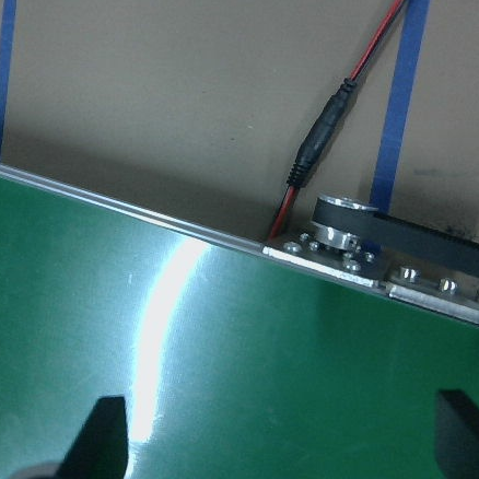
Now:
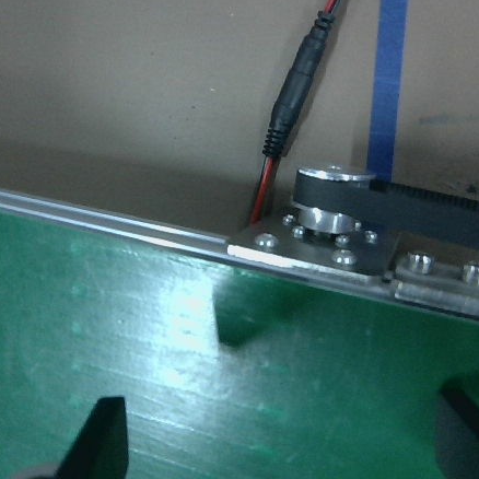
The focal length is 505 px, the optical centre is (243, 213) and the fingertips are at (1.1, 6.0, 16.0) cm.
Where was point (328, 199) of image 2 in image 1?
[341, 221]
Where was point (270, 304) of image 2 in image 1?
[291, 294]
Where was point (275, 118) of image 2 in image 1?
[300, 156]
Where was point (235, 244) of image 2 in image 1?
[269, 246]
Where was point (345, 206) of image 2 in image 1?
[354, 227]
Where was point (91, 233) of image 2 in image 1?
[148, 225]
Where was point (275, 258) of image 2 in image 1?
[299, 260]
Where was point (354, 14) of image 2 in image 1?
[371, 85]
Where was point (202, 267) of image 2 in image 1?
[241, 261]
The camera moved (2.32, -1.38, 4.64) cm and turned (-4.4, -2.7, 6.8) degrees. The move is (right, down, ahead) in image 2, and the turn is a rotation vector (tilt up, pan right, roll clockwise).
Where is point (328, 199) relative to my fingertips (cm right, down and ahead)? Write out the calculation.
In image 1: (341, 221)
Lens distortion: small
Corrected for the turn = (341, 221) rotated by (4.4, 2.7, -6.8) degrees = (364, 169)
Parallax in x = 364 - 328 = 36 px
Pixels from centre = 364 - 243 = 121 px
Depth = (focal length * move right - pixels from centre * move ahead) / parallax = (505 * 2.32 - 121 * 4.64) / 36 = (1171.6 - 561.44) / 36 = 610.16 / 36 = 16.9 cm
Right of the camera = (x - centre x) * depth / focal length = (328 - 243) * 16.9 / 505 = 2.8 cm
Down from the camera = (y - centre y) * depth / focal length = (199 - 213) * 16.9 / 505 = -0.5 cm
Offset = (right, down, depth) - fingertips = (2.8, -0.5, 16.9) - (1.1, 6.0, 16.0) = (1.7, -6.5, 0.9) cm
Between the fingers? no
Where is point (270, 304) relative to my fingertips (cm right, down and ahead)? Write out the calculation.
In image 1: (291, 294)
Lens distortion: small
Corrected for the turn = (291, 294) rotated by (4.4, 2.7, -6.8) degrees = (322, 247)
Parallax in y = 247 - 304 = -57 px
Pixels from centre = 247 - 213 = 34 px
Depth = (focal length * move down - pixels from centre * move ahead) / parallax = (505 * (-1.38) - 34 * 4.64) / (-57) = (-696.9 - 157.76) / (-57) = -854.66 / (-57) = 15.0 cm
Right of the camera = (x - centre x) * depth / focal length = (270 - 243) * 15.0 / 505 = 0.8 cm
Down from the camera = (y - centre y) * depth / focal length = (304 - 213) * 15.0 / 505 = 2.7 cm
Offset = (right, down, depth) - fingertips = (0.8, 2.7, 15.0) - (1.1, 6.0, 16.0) = (-0.3, -3.3, -1.0) cm
Between the fingers? no
